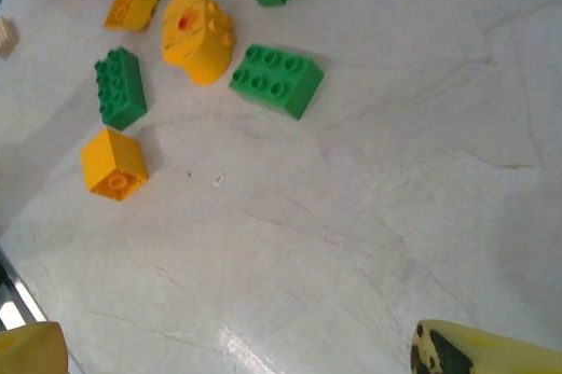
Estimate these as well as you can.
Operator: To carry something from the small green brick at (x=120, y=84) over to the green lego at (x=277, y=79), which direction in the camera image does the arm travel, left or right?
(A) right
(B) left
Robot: (A)
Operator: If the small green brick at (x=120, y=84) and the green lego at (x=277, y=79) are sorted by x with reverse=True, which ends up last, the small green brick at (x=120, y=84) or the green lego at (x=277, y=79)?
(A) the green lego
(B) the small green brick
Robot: (B)
